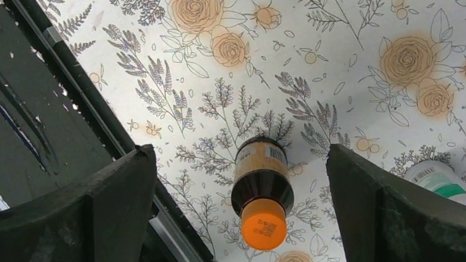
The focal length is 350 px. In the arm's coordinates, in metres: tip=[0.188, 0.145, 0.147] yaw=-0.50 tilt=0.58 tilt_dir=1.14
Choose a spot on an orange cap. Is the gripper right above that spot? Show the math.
Orange cap: at (264, 226)
Where the gripper would land: (251, 78)
Error right in the picture ≈ 0.011 m
Error up in the picture ≈ -0.072 m
Picture right, in the arm's axes = (cos(yaw), sin(yaw)) = (cos(-0.50), sin(-0.50)) = (0.878, -0.479)
Picture up, in the arm's axes = (-sin(yaw), cos(yaw)) = (0.479, 0.878)
Move = error right × picture right + error up × picture up = 0.011 × (0.878, -0.479) + (-0.072) × (0.479, 0.878) = (-0.025, -0.068) m
Target = tip + move = (0.188, 0.145) + (-0.025, -0.068) = (0.163, 0.077) m
Length of the move = √((-0.025)² + (-0.068)²) = 0.072 m
Lined up (within 0.02 m)? 0.072 ≥ 0.02, so no
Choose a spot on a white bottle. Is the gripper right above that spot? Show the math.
White bottle: at (430, 173)
Where the gripper would land: (251, 78)
Error right in the picture ≈ 0.147 m
Error up in the picture ≈ -0.076 m
Picture right, in the arm's axes = (cos(yaw), sin(yaw)) = (cos(-0.50), sin(-0.50)) = (0.878, -0.479)
Picture up, in the arm's axes = (-sin(yaw), cos(yaw)) = (0.479, 0.878)
Move = error right × picture right + error up × picture up = 0.147 × (0.878, -0.479) + (-0.076) × (0.479, 0.878) = (0.093, -0.137) m
Target = tip + move = (0.188, 0.145) + (0.093, -0.137) = (0.281, 0.008) m
Length of the move = √(0.093² + (-0.137)²) = 0.166 m
Lined up (within 0.02 m)? 0.166 ≥ 0.02, so no
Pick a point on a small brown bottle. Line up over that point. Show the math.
Small brown bottle: at (262, 197)
Where the gripper would land: (251, 78)
Error right in the picture ≈ 0.009 m
Error up in the picture ≈ -0.061 m
Picture right, in the arm's axes = (cos(yaw), sin(yaw)) = (cos(-0.50), sin(-0.50)) = (0.878, -0.479)
Picture up, in the arm's axes = (-sin(yaw), cos(yaw)) = (0.479, 0.878)
Move = error right × picture right + error up × picture up = 0.009 × (0.878, -0.479) + (-0.061) × (0.479, 0.878) = (-0.021, -0.058) m
Target = tip + move = (0.188, 0.145) + (-0.021, -0.058) = (0.167, 0.087) m
Length of the move = √((-0.021)² + (-0.058)²) = 0.062 m
Lined up to begin with (within 0.02 m)? 0.062 ≥ 0.02, so no
